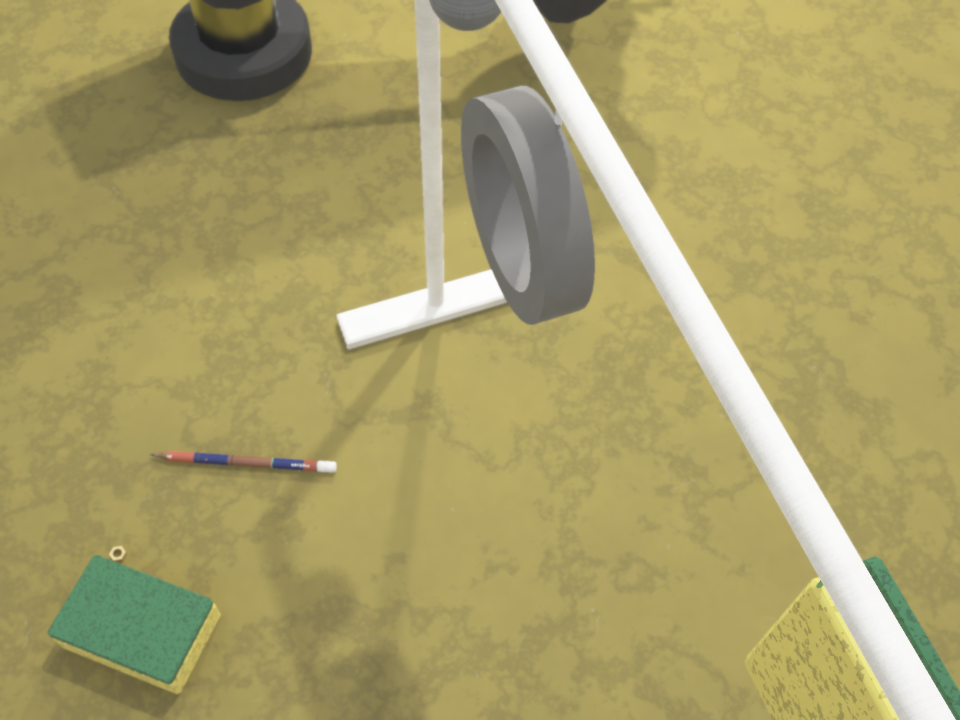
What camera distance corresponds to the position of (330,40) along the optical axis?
1033mm

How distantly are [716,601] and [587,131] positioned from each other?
17.22 inches

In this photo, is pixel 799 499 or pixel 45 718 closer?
pixel 799 499

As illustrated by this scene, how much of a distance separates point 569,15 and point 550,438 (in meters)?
0.379

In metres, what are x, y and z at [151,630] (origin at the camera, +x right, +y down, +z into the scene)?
(-0.217, 0.178, 0.691)

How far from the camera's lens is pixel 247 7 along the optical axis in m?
0.932

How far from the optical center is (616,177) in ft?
1.305

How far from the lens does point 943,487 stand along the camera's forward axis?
31.06 inches

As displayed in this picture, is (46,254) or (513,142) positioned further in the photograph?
(46,254)

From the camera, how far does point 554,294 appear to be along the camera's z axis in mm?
463

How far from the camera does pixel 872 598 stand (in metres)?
0.312

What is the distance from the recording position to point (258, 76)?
0.962 meters

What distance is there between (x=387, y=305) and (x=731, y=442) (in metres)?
0.293

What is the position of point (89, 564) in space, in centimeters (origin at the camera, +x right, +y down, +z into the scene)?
(-26.6, 13.9, 71.4)

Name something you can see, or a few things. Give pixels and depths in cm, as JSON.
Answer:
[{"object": "sponge", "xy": [135, 623], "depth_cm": 69.3}]

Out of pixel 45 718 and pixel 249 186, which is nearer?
pixel 45 718

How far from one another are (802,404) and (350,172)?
439 mm

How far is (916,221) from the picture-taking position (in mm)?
925
